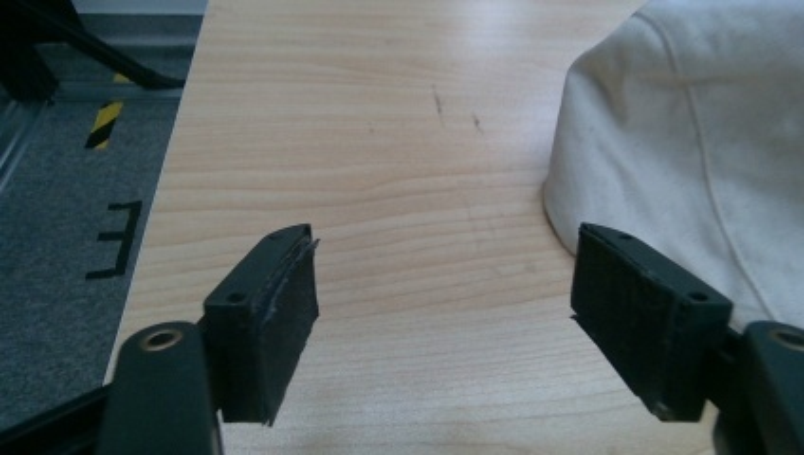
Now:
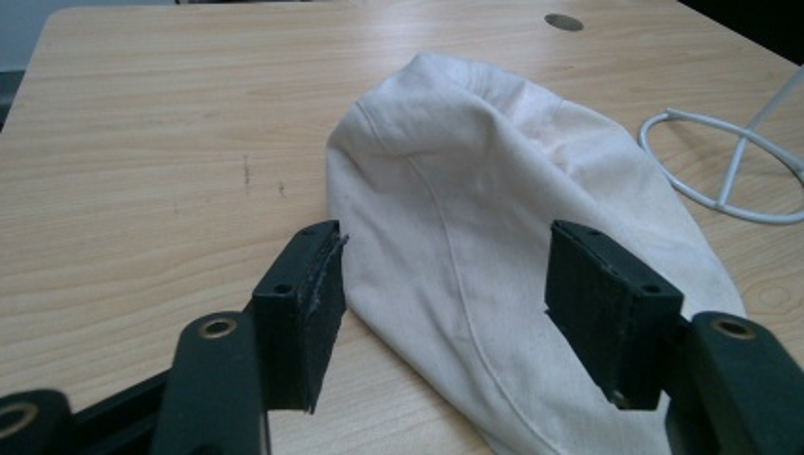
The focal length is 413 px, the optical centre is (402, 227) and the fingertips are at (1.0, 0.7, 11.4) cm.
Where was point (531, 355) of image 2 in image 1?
out of view
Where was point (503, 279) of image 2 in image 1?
[799, 244]
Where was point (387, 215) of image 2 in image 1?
[633, 156]
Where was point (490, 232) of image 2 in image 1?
[781, 187]
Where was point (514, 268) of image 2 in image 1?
out of view
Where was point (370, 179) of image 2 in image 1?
[623, 111]
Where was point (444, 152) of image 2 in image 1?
[750, 81]
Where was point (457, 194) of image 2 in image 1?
[739, 138]
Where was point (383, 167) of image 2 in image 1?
[647, 98]
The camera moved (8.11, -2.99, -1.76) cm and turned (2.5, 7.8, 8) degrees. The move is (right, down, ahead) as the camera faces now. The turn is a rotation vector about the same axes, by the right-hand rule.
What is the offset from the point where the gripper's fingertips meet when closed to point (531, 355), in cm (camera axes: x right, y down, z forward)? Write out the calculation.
Same point in image 1: out of view, so can't triangulate
Estimated depth ≈ 17.2 cm
Right of the camera = (x − centre x) × depth / focal length = (531 − 402) × 17.2 / 413 = 5.4 cm
Down from the camera = (y − centre y) × depth / focal length = (355 − 227) × 17.2 / 413 = 5.3 cm
From the fingertips = (right, down, depth) − fingertips = (5.4, 5.3, 17.2) − (1.0, 0.7, 11.4) = (4.4, 4.6, 5.8) cm
Would the fingertips close on that exact spot? no
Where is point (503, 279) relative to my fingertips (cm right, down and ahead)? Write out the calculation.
Same point in image 1: (799, 244)
Lens distortion: small
Corrected for the turn = (799, 244) rotated by (-2.5, -7.8, -8) degrees = (703, 213)
Parallax in x = 703 − 503 = 200 px
Pixels from centre = 703 − 402 = 301 px
Depth = (focal length × move right − pixels from centre × move ahead) / parallax = (413 × 8.11 − 301 × (-1.76)) / 200 = (3349.43 − (-529.76)) / 200 = 3879.19 / 200 = 19.4 cm
Right of the camera = (x − centre x) × depth / focal length = (503 − 402) × 19.4 / 413 = 4.7 cm
Down from the camera = (y − centre y) × depth / focal length = (279 − 227) × 19.4 / 413 = 2.4 cm
From the fingertips = (right, down, depth) − fingertips = (4.7, 2.4, 19.4) − (1.0, 0.7, 11.4) = (3.7, 1.7, 8.0) cm
Would the fingertips close on that exact spot? no
